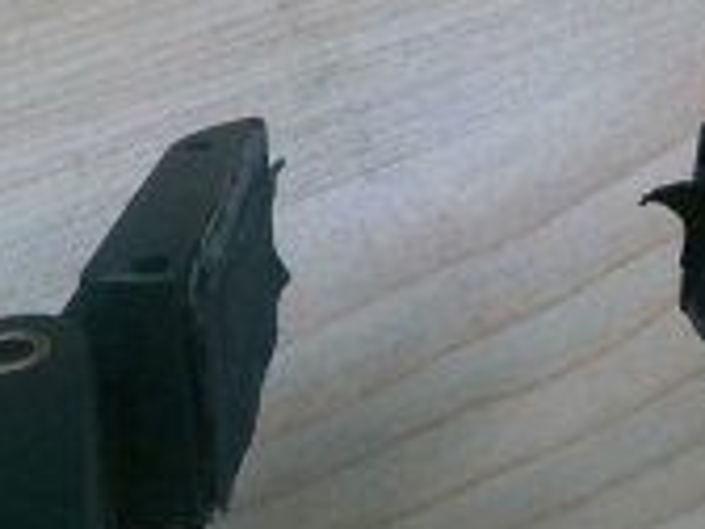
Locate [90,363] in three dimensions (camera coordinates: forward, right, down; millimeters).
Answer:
(74, -21, 8)

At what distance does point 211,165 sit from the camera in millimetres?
97

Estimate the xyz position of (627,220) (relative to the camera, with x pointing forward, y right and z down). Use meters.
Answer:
(0.141, 0.043, -0.007)

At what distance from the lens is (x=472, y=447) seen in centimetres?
12.8

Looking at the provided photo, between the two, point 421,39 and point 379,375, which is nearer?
point 379,375

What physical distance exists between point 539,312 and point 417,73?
1.75 inches

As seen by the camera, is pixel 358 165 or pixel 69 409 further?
pixel 358 165

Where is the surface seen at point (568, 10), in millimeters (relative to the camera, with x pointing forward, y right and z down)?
(155, 38, -44)

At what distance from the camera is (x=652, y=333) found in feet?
0.44

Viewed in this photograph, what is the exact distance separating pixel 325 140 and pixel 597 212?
44mm

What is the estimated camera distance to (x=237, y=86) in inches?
5.75

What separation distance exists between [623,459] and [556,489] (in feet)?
0.04

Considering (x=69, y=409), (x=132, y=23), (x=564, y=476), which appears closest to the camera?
(x=69, y=409)

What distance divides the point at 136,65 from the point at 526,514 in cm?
9.1

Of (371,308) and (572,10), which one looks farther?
(572,10)

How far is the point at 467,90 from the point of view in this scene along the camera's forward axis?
0.15 meters

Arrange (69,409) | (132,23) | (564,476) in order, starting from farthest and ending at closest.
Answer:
(132,23) → (564,476) → (69,409)

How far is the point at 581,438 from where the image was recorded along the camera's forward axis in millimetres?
129

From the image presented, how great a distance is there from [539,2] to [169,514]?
0.11m

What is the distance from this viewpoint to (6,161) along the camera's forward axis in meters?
0.14

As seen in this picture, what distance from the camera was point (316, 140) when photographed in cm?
14.3

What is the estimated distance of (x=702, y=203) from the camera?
10.2 centimetres

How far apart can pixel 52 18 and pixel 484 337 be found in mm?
86
